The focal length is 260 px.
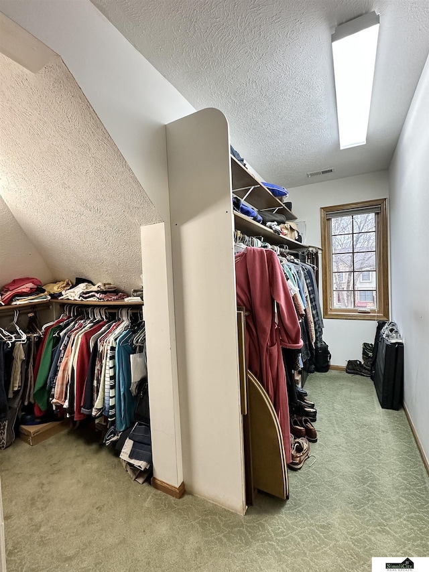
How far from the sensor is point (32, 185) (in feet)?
5.55

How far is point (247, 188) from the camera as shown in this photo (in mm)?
2246

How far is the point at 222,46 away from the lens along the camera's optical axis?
4.52ft

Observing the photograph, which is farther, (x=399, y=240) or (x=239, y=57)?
(x=399, y=240)

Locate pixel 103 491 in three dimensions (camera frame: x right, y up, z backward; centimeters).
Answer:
(-70, -130, -163)

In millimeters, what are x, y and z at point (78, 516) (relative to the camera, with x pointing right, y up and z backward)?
(-776, -1314, -1464)

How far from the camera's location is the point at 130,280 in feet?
7.16

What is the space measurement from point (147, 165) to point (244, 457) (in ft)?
5.67

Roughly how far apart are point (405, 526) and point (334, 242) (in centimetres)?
306

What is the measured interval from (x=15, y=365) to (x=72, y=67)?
2.22 meters

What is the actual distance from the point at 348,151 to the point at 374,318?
2.09 meters

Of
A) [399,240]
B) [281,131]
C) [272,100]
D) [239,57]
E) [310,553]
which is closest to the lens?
[310,553]

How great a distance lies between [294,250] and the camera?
346 cm

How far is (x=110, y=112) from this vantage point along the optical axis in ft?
3.95

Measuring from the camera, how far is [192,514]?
4.72 feet

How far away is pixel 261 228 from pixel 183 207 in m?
0.82

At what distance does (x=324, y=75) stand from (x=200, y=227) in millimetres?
1255

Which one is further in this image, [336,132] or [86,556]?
[336,132]

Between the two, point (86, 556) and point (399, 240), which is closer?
point (86, 556)

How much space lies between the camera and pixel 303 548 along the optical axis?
1.23 m

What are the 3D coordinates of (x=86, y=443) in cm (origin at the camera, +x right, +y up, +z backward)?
(-107, -131, -214)

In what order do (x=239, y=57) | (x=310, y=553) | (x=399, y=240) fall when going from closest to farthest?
(x=310, y=553) → (x=239, y=57) → (x=399, y=240)

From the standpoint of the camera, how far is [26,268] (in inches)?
97.6
